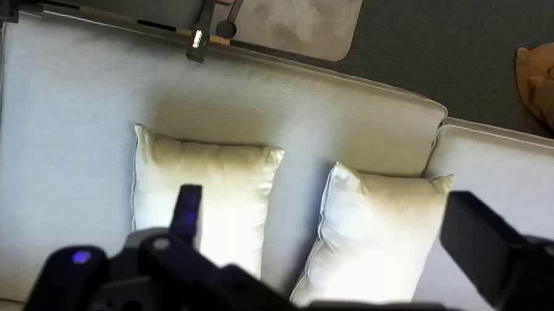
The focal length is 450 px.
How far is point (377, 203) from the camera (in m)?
0.820
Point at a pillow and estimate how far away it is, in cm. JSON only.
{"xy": [381, 210], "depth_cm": 82.1}
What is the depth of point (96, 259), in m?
0.108
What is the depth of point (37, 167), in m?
0.881
